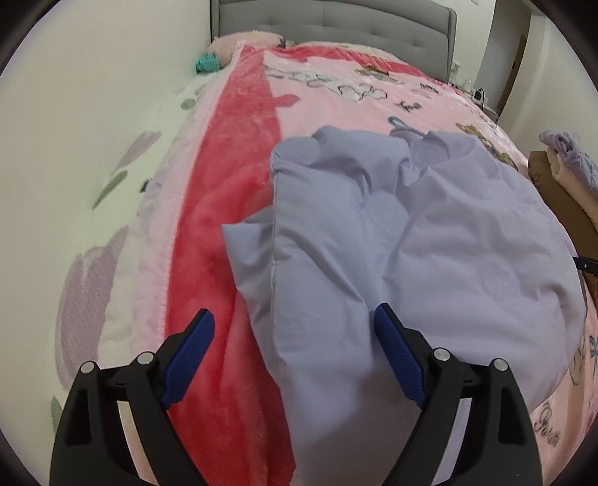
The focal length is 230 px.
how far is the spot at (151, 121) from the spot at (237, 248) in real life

0.604 metres

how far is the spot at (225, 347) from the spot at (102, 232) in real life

0.304 metres

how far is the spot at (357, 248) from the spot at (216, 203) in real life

0.168 metres

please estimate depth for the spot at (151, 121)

0.480 metres

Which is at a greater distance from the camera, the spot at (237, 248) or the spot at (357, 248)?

the spot at (237, 248)

